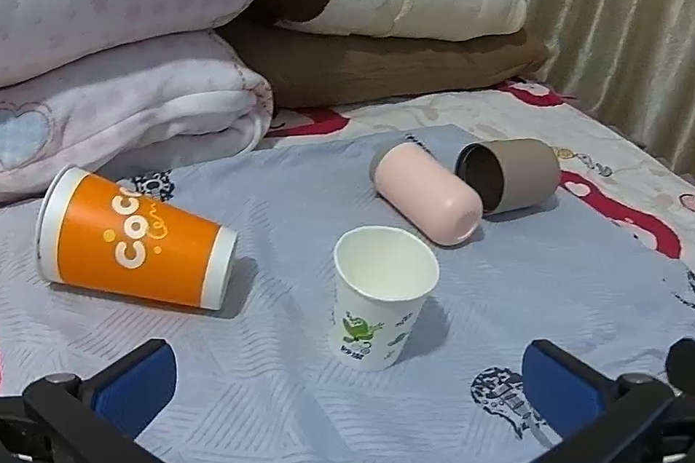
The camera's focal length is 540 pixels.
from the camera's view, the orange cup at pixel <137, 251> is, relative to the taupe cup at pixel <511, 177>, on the left.
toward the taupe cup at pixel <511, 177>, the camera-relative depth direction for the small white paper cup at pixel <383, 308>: farther
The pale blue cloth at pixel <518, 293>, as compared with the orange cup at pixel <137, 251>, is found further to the right in the image.
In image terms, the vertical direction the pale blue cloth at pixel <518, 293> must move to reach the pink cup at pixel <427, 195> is up.
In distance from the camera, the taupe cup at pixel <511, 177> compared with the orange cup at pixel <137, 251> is farther.
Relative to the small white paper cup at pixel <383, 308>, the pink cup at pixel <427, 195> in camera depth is farther.
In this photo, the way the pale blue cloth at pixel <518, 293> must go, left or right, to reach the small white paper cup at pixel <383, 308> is left.
